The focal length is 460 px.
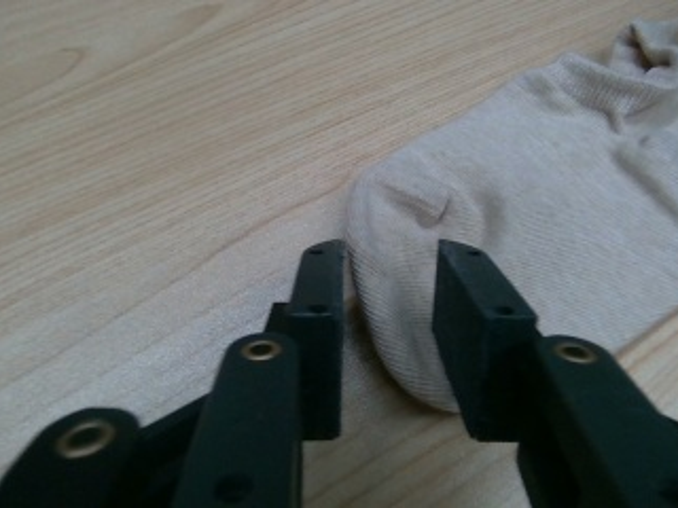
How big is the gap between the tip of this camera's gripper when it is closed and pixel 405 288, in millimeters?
14

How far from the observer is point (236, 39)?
0.531 feet

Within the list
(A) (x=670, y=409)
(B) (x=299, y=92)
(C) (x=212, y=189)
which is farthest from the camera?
(B) (x=299, y=92)

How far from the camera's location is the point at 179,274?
0.379ft

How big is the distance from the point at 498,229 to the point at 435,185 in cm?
1.9

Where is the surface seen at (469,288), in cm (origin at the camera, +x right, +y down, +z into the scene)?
(2.2, 0.6, 7.6)

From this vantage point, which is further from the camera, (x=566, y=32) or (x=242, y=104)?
(x=566, y=32)

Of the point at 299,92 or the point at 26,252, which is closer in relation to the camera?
the point at 26,252

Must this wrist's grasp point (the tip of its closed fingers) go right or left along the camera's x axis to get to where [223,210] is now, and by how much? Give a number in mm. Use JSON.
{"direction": "left", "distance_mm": 43}

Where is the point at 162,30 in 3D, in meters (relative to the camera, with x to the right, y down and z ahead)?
(-0.063, -0.079, 0.162)

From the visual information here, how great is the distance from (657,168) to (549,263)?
64mm

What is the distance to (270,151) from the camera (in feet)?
0.45

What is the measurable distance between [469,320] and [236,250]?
0.07 m

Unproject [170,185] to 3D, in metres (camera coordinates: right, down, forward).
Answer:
(-0.047, -0.019, 0.129)

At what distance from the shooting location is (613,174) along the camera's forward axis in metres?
0.14

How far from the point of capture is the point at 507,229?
0.362ft

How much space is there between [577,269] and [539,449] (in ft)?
0.20

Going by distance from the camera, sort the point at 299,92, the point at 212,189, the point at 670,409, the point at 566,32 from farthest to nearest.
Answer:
the point at 566,32
the point at 299,92
the point at 212,189
the point at 670,409

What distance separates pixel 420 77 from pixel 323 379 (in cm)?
11.9

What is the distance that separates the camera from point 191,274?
116 mm

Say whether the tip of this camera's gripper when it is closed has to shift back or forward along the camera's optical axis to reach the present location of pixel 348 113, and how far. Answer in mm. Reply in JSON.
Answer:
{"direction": "forward", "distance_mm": 33}

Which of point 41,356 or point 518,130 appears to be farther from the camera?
point 518,130

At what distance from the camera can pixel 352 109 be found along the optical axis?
5.77 inches

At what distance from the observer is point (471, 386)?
2.94 inches

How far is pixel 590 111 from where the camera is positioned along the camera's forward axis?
0.15 meters

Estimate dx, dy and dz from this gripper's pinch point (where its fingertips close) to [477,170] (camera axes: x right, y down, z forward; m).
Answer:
(0.025, -0.029, 0.009)

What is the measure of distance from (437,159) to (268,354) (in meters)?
0.08
